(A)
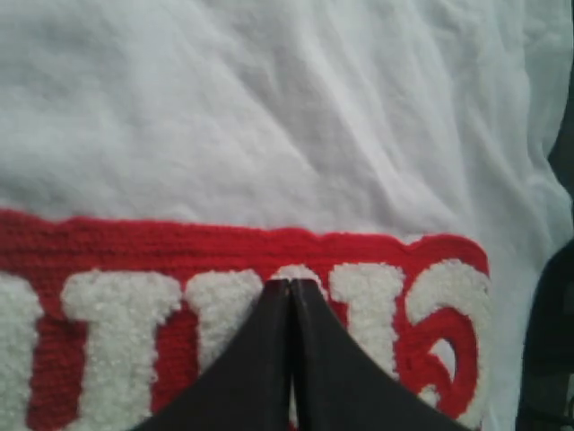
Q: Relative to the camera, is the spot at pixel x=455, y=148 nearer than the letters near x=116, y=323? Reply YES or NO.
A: NO
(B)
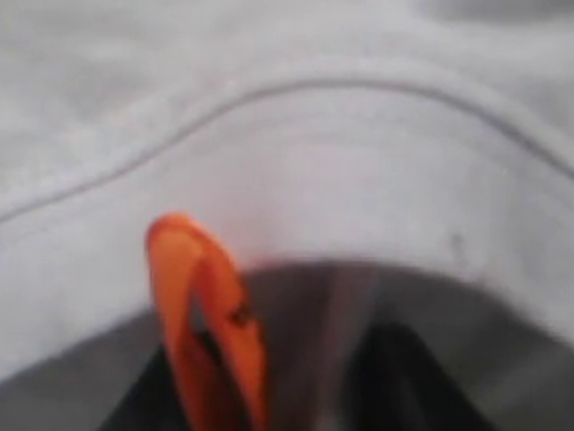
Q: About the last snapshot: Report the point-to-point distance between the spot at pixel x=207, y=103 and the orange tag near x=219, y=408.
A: 33 mm
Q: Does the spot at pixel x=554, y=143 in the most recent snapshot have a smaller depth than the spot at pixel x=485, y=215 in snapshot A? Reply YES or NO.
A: YES
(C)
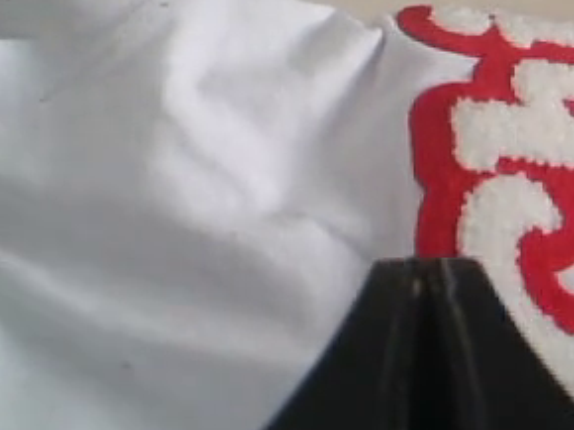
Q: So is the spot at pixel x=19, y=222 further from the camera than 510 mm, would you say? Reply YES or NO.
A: NO
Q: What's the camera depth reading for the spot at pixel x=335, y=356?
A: 94 mm
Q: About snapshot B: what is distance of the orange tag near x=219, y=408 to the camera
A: 103 mm
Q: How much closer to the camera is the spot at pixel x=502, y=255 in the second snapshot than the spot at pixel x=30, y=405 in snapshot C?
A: 138 mm
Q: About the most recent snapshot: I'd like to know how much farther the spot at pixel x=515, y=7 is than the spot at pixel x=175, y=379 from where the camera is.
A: 116 mm
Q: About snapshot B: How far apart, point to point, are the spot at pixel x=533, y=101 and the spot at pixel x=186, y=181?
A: 39 mm
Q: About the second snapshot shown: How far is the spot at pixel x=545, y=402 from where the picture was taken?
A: 114 mm
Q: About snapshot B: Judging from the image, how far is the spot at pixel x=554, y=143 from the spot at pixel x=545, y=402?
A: 30 mm
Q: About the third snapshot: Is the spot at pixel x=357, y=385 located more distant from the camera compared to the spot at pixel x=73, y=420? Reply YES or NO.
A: NO
